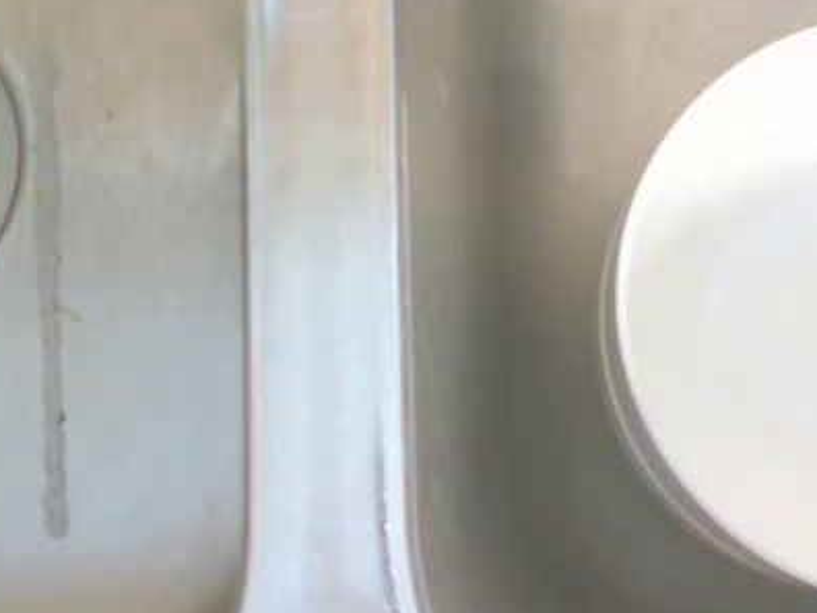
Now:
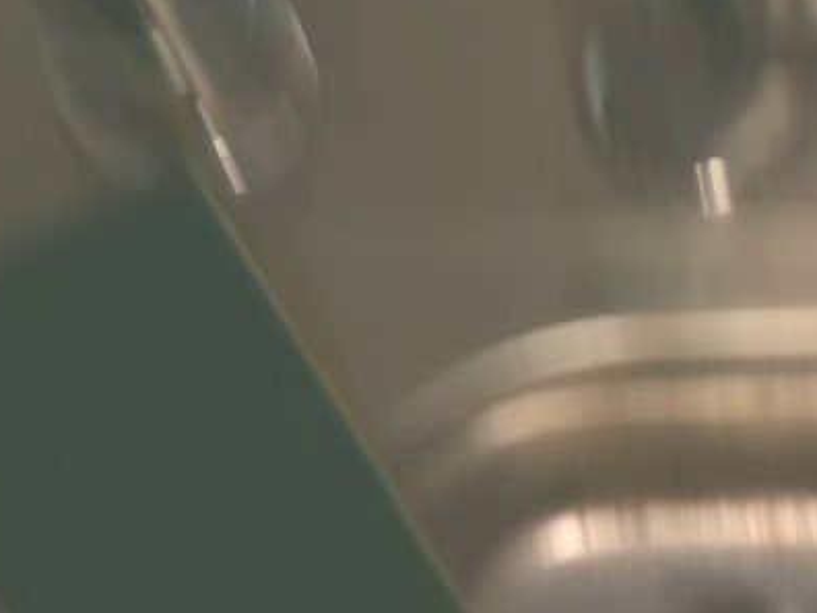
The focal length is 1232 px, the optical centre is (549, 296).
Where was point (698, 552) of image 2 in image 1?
out of view
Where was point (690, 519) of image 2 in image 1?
out of view
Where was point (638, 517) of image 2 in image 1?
out of view
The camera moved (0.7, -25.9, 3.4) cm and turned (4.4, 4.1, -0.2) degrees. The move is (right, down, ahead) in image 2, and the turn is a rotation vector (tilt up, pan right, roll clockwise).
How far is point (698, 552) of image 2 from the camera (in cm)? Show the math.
Same point in image 1: out of view, so can't triangulate
Depth by eye: about 39.3 cm
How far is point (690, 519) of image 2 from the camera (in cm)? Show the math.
Same point in image 1: out of view, so can't triangulate
Depth by eye: about 38.9 cm
